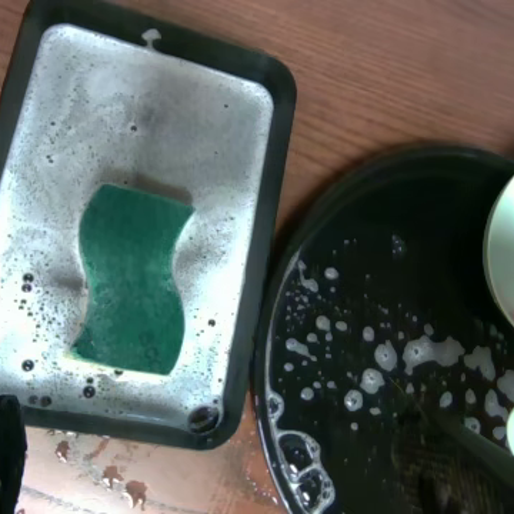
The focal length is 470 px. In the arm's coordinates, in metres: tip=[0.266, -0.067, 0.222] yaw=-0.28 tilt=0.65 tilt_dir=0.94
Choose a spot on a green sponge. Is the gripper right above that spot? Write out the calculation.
Green sponge: pixel (132, 223)
Going straight down, the gripper lands at: (124, 358)
Gap right in the image ≈ 0.001 m
Gap up in the image ≈ 0.084 m
Image right, in the arm's axes = (cos(yaw), sin(yaw)) = (cos(-0.28), sin(-0.28)) = (0.961, -0.276)
Image up, in the arm's axes = (-sin(yaw), cos(yaw)) = (0.276, 0.961)
Move = gap right · image right + gap up · image up = 0.001 · (0.961, -0.276) + 0.084 · (0.276, 0.961) = (0.024, 0.080) m
Goal = tip + move = (0.266, -0.067) + (0.024, 0.080) = (0.290, 0.013) m
Length of the move = √(0.024² + 0.080²) = 0.084 m
Lined up (within 0.02 m)? 0.084 ≥ 0.02, so no
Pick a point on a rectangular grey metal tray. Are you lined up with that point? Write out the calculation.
Rectangular grey metal tray: pixel (144, 107)
Going straight down, the gripper lands at: (124, 358)
Gap right in the image ≈ 0.009 m
Gap up in the image ≈ 0.174 m
Image right, in the arm's axes = (cos(yaw), sin(yaw)) = (cos(-0.28), sin(-0.28)) = (0.961, -0.276)
Image up, in the arm's axes = (-sin(yaw), cos(yaw)) = (0.276, 0.961)
Move = gap right · image right + gap up · image up = 0.009 · (0.961, -0.276) + 0.174 · (0.276, 0.961) = (0.057, 0.165) m
Goal = tip + move = (0.266, -0.067) + (0.057, 0.165) = (0.323, 0.098) m
Length of the move = √(0.057² + 0.165²) = 0.175 m
Lined up (within 0.02 m)? 0.175 ≥ 0.02, so no
